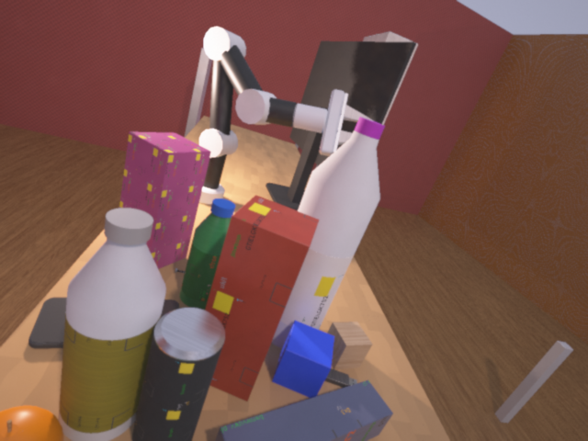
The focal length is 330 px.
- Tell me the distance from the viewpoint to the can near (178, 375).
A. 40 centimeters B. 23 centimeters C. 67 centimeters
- B
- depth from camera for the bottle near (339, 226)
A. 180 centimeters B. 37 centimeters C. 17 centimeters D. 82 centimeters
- B
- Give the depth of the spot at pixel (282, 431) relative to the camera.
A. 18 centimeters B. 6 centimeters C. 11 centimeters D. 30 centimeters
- D
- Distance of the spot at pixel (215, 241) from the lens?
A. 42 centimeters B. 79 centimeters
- A
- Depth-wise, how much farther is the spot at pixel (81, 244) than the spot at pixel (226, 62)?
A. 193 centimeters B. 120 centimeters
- B
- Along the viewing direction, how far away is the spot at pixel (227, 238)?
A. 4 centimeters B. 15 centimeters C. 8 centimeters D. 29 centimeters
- D
